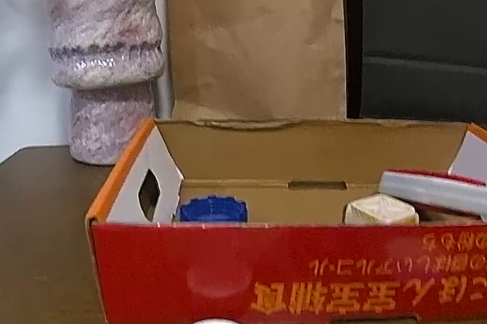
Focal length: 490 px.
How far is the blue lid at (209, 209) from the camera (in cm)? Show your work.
Actual size ~ 5.3 cm
Endpoints: (179, 209), (247, 209)
Apparent size = 247 - 179 = 68 px
Distance from the camera = focal length * actual size / apparent size = 490 * 5.3 / 68 = 38.2 cm
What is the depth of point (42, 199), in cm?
47.9
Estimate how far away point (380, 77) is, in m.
0.460
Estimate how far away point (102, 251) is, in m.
0.261
